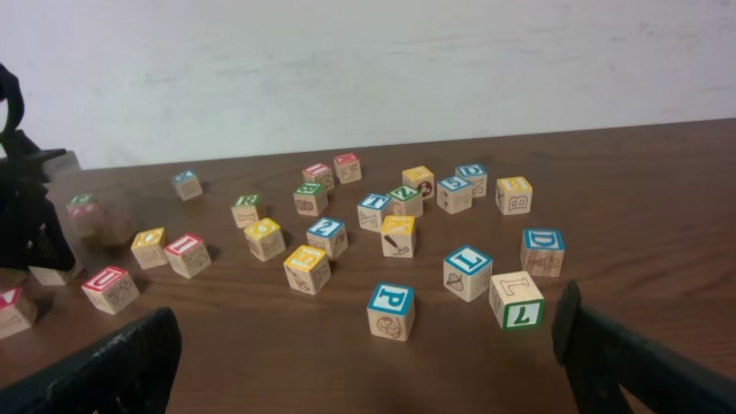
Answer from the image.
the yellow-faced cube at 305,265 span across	0.047 m
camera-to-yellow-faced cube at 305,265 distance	0.335 m
